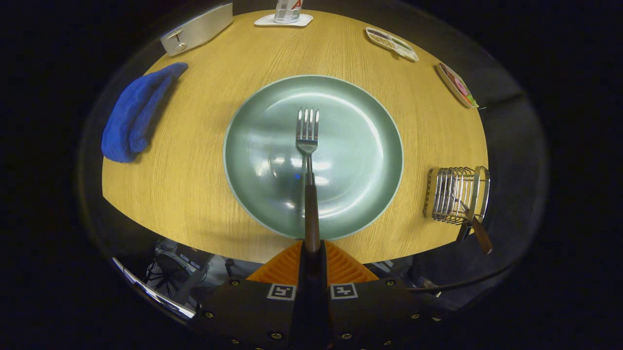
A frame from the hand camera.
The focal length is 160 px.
[request] At which pixel can you see the steel fork, and how far away, in millimeters? Return JSON.
[reply] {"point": [308, 146], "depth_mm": 169}
